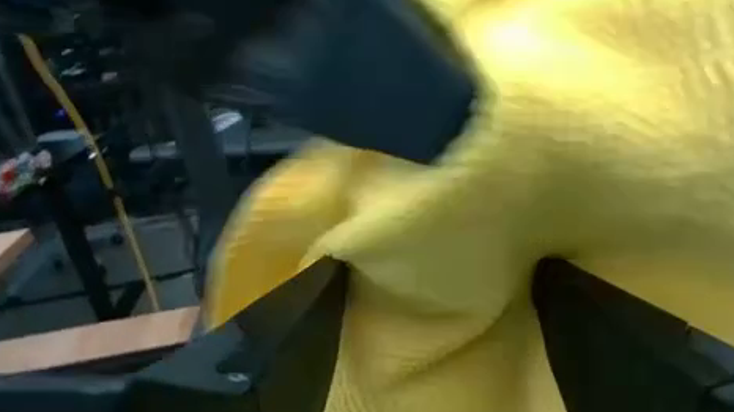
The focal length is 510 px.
Estimate how far from the lens the spot at <490, 220> is. Use a full sentence.
In camera coordinates, the spot at <490, 220> has a depth of 9.2 cm.
Let me check the distance from the spot at <490, 220> to the yellow cloth at <629, 161>. Use a full sentence.
The Euclidean distance from the spot at <490, 220> to the yellow cloth at <629, 161> measures 2.5 cm.
How far from the camera would you say the spot at <392, 357> is? Use a full sentence.
The spot at <392, 357> appears at a camera distance of 10.6 cm.
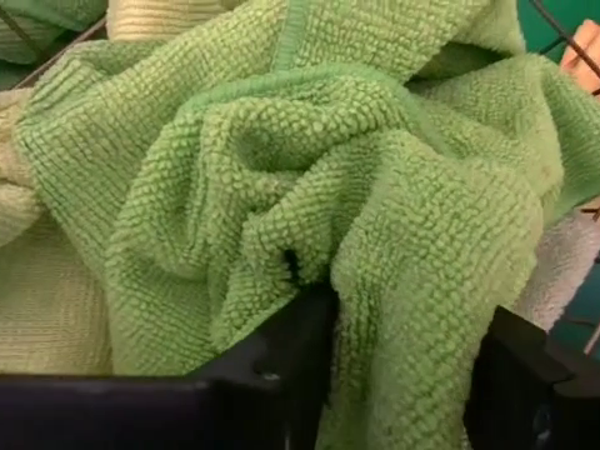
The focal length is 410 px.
Estimate how far from the lens the spot at <114, 259> is. Use a full sentence.
In camera coordinates, the spot at <114, 259> has a depth of 10.9 cm.
Let me check the distance from the green towel at <346, 188> to the spot at <431, 418>. Use a full sentence.
The Euclidean distance from the green towel at <346, 188> to the spot at <431, 418> measures 5.0 cm.
How far from the camera would you say the green towel at <346, 188> is? Use a full sentence.
The green towel at <346, 188> appears at a camera distance of 9.0 cm.
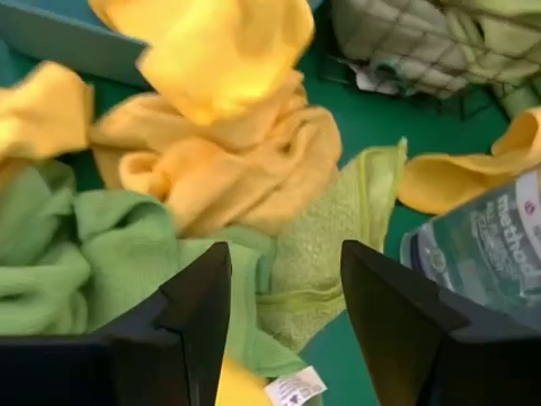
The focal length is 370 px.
Estimate how far from the lens the spot at <409, 314> is. Use a full sentence.
In camera coordinates, the spot at <409, 314> has a depth of 7.0 cm.
Let me check the distance from the yellow towel at <228, 158> to the spot at <61, 168>. Use a full sentence.
The Euclidean distance from the yellow towel at <228, 158> to the spot at <61, 168> measures 12.5 cm.
How far from the camera would you say the spot at <408, 47> is? Use a full sentence.
The spot at <408, 47> appears at a camera distance of 31.5 cm.
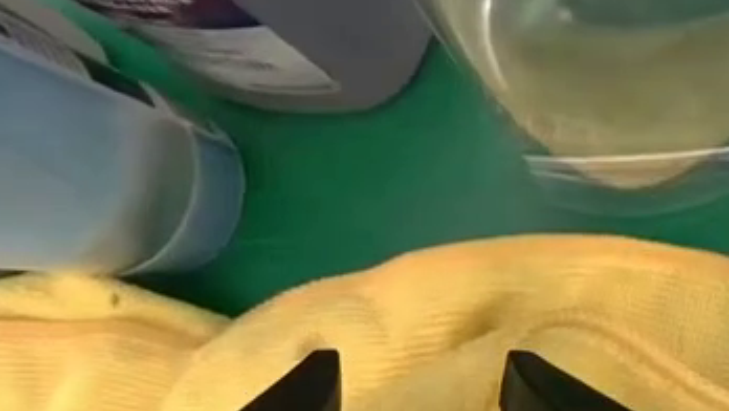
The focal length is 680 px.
Estimate how far from the lens the flat yellow towel at <598, 344> is. Use a full sentence.
In camera coordinates, the flat yellow towel at <598, 344> has a depth of 15.1 cm.
Let me check the distance from the flat yellow towel at <598, 344> to the spot at <621, 296>. Use a full sentence.
The Euclidean distance from the flat yellow towel at <598, 344> to the spot at <621, 296> measures 1.4 cm.
How far from the camera would you say the spot at <279, 28> is? Use a full sentence.
The spot at <279, 28> appears at a camera distance of 15.2 cm.
